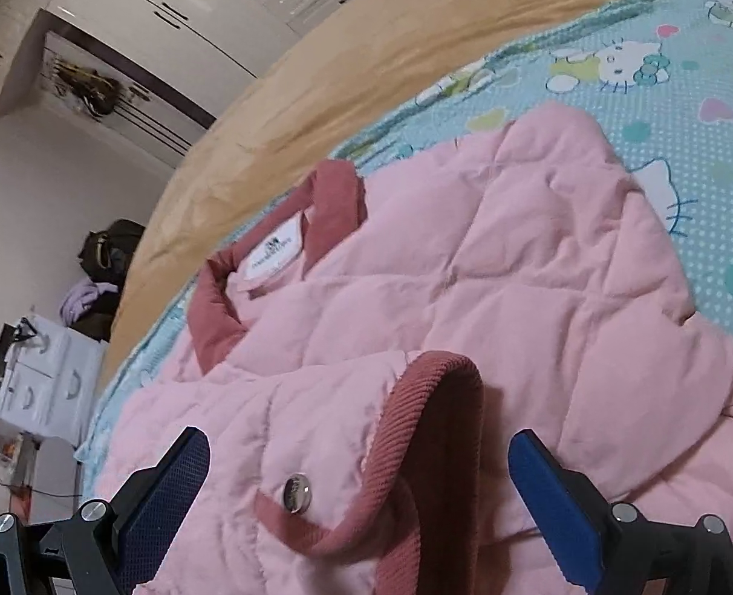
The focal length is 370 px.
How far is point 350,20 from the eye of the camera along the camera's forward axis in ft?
2.843

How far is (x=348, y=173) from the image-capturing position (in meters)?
0.300

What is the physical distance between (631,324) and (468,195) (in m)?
0.100

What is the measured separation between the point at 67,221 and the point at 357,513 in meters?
2.731

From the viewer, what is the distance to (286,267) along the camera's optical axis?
1.057 feet

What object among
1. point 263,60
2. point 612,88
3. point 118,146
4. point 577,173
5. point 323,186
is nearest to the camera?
point 577,173

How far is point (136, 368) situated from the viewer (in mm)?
561

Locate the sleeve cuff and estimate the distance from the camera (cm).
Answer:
(441, 416), 11.4 cm

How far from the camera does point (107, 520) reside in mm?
56

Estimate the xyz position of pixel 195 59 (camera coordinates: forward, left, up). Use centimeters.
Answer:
(181.0, 106.0, 153.6)

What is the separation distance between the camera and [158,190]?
2.775 m

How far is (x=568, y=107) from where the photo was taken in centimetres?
16.7

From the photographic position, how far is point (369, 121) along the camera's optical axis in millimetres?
395

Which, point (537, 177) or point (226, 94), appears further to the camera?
point (226, 94)

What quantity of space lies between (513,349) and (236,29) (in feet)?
8.122

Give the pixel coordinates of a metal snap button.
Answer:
(296, 486)

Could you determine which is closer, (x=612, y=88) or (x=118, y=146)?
(x=612, y=88)

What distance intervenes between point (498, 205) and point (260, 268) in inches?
9.78

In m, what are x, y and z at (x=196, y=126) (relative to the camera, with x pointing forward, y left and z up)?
(2.354, 1.246, 1.307)
